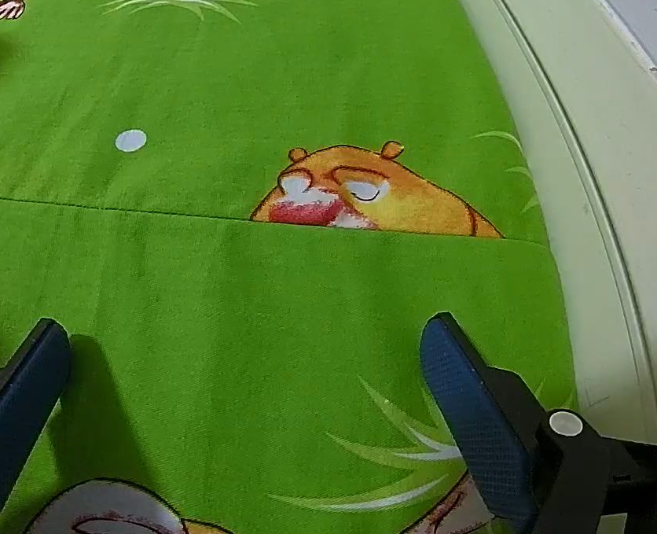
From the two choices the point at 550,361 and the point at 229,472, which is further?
the point at 550,361

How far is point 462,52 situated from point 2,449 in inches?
8.12

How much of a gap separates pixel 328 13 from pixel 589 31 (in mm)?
117

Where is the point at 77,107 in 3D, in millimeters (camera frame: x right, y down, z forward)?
(-88, -55, 148)

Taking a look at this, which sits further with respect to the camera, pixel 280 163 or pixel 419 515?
pixel 280 163

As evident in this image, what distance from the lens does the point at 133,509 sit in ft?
0.310

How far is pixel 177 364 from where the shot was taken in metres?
0.112

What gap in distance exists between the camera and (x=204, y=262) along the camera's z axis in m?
0.126

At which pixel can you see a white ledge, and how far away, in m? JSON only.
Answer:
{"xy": [644, 51], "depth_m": 0.095}

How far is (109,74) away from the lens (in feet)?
0.520

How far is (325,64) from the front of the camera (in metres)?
0.172

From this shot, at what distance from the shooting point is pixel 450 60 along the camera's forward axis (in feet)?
0.599

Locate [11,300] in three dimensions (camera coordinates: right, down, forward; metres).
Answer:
(-0.085, 0.012, 0.112)

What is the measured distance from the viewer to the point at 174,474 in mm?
100

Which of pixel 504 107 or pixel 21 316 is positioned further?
pixel 504 107

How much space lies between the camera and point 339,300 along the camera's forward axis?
0.126 metres

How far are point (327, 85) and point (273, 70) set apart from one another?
0.069ft

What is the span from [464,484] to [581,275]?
6.7cm
